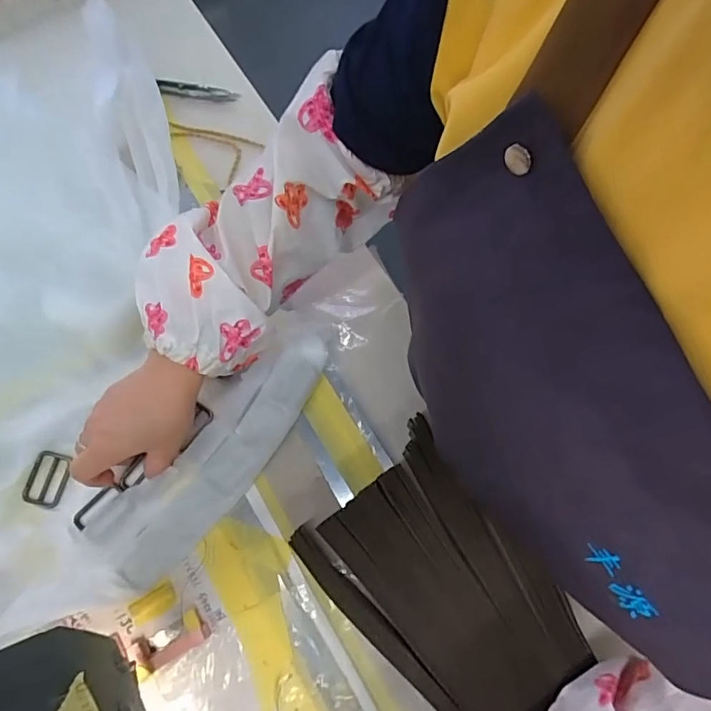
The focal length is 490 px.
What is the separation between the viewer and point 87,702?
21.9 cm

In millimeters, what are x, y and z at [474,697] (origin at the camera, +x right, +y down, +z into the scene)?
(83, 238, 342)

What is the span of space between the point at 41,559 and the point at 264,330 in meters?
0.250

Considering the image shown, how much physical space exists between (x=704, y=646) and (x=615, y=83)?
0.225 meters

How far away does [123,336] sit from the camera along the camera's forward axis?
1.422 ft

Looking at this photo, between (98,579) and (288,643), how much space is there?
153 mm

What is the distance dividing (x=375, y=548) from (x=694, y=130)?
31.8 cm

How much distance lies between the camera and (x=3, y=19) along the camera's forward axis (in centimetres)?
54.3

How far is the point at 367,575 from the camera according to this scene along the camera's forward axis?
36.4cm

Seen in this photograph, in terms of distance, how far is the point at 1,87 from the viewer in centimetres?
40.3

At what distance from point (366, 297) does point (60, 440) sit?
0.296m

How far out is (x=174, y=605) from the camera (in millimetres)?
388

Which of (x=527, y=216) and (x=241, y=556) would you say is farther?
(x=241, y=556)

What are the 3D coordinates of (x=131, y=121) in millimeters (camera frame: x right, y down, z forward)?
(-206, -215, 454)

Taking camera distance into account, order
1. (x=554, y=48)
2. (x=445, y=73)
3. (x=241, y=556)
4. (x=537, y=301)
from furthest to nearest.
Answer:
1. (x=241, y=556)
2. (x=445, y=73)
3. (x=537, y=301)
4. (x=554, y=48)

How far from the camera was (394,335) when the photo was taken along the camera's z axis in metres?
0.453

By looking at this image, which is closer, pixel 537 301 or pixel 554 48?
pixel 554 48

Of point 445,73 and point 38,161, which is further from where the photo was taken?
point 38,161

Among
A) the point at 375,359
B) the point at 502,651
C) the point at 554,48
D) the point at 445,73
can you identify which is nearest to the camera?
the point at 554,48

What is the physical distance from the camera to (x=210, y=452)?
16.12 inches

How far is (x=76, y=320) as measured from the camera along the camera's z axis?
1.396ft

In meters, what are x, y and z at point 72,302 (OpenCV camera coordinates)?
(-0.243, -0.046, 0.423)

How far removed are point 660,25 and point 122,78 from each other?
473mm
